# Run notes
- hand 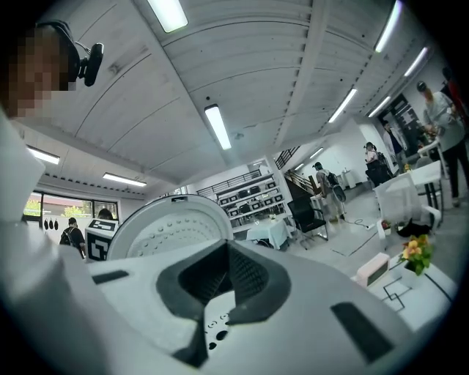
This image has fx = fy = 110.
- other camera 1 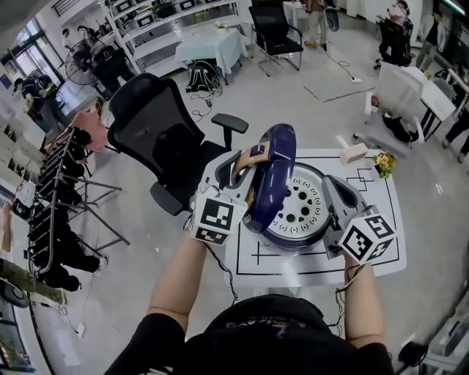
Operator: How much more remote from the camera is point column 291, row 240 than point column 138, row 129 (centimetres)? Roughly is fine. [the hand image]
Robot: 87
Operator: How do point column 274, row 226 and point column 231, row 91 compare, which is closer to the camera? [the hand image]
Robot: point column 231, row 91
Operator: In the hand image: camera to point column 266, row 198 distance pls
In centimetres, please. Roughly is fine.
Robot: 301
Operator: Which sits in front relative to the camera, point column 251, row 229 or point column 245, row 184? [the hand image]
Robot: point column 251, row 229
